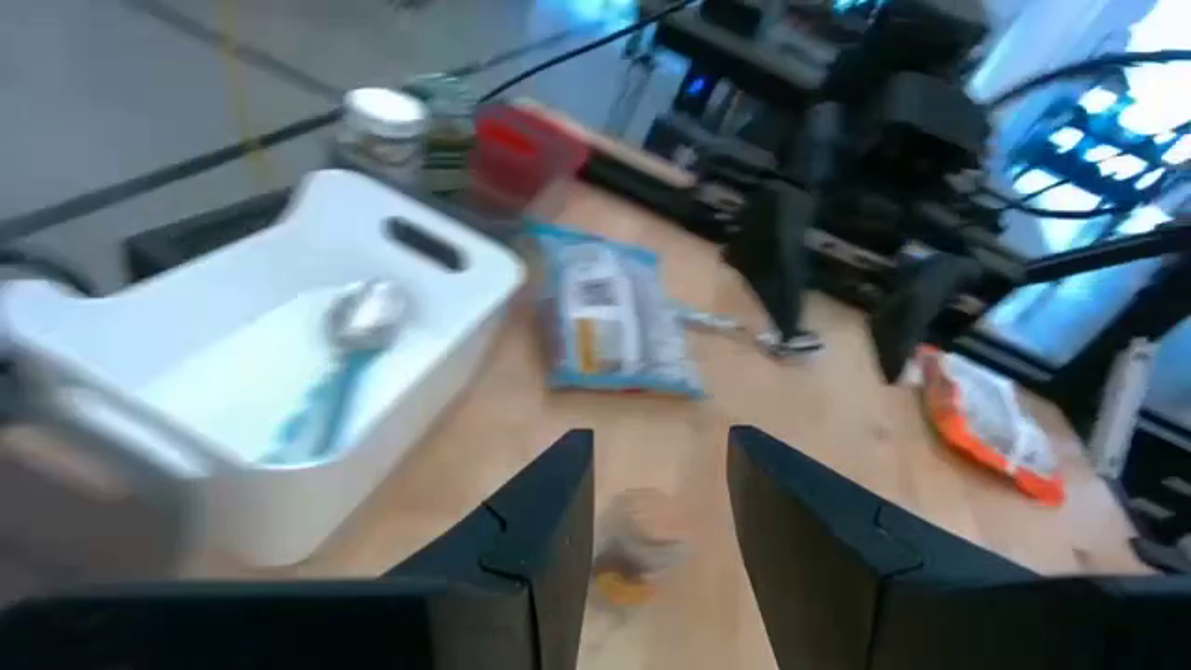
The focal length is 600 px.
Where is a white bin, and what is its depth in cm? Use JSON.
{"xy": [105, 347], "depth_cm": 25.6}
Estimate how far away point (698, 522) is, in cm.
35.9
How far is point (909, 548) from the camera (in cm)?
6.2
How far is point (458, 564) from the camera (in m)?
0.060
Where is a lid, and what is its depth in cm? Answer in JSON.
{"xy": [386, 112], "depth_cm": 37.4}
